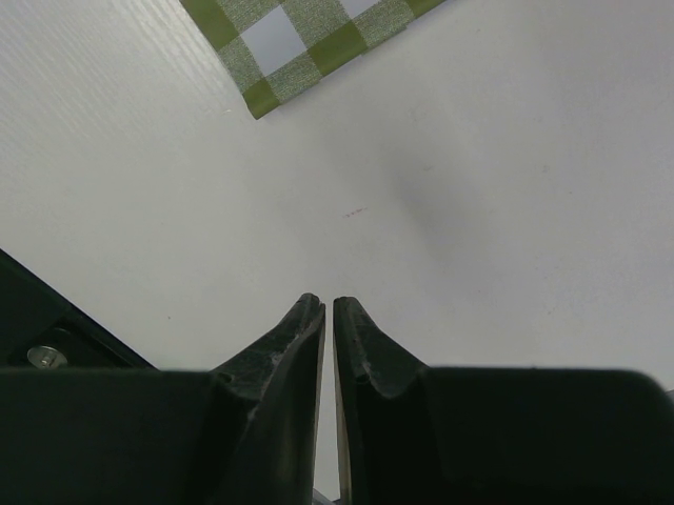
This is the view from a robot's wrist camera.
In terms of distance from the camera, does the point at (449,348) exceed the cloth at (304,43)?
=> yep
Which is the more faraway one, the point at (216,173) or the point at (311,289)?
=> point at (311,289)
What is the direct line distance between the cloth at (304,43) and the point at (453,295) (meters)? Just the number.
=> 0.191
